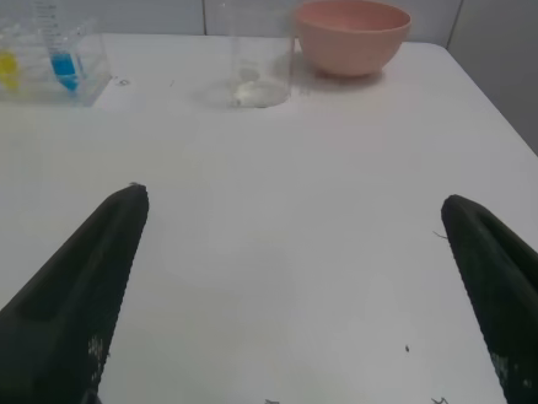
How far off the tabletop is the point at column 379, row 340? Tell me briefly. It's 0.0 cm up.
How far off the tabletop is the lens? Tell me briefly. It's 21.8 cm up.
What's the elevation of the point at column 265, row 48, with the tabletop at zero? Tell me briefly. It's 6.2 cm up.
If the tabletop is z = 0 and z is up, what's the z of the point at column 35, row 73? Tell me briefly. It's 2.8 cm up.
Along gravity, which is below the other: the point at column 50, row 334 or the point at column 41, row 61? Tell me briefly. The point at column 41, row 61 is lower.
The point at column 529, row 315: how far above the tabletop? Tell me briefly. Its height is 15.0 cm.
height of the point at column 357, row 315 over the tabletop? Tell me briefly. It's 0.0 cm up.
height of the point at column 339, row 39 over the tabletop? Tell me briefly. It's 6.2 cm up.
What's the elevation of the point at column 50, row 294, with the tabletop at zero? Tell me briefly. It's 15.2 cm up.
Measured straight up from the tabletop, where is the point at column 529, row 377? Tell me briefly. Its height is 14.1 cm.
